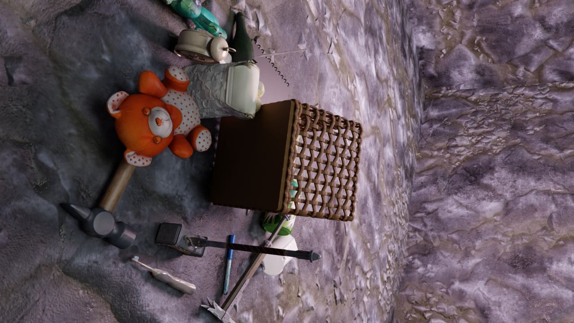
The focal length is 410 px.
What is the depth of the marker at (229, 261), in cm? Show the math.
Edges: (232, 234), (224, 295)
Actual size across the line of sight ≈ 14.7 cm
Size in pixels = √((232 - 224)² + (295 - 234)²) = 62 px
Depth = focal length · actual size / size in pixels = 410 · 14.7 / 62 = 97.2 cm
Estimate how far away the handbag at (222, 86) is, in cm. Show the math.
Edges: (187, 88), (259, 88)
Actual size across the line of sight ≈ 14.6 cm
Size in pixels = 259 - 187 = 72 px
Depth = focal length · actual size / size in pixels = 410 · 14.6 / 72 = 83.1 cm
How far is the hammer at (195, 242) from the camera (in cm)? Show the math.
Edges: (159, 226), (320, 258)
Actual size across the line of sight ≈ 30.2 cm
Size in pixels = √((320 - 159)² + (258 - 226)²) = 164 px
Depth = focal length · actual size / size in pixels = 410 · 30.2 / 164 = 75.5 cm
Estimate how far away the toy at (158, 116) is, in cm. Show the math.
Edges: (150, 71), (180, 157)
Actual size across the line of sight ≈ 15.7 cm
Size in pixels = √((180 - 150)² + (157 - 71)²) = 91 px
Depth = focal length · actual size / size in pixels = 410 · 15.7 / 91 = 70.7 cm
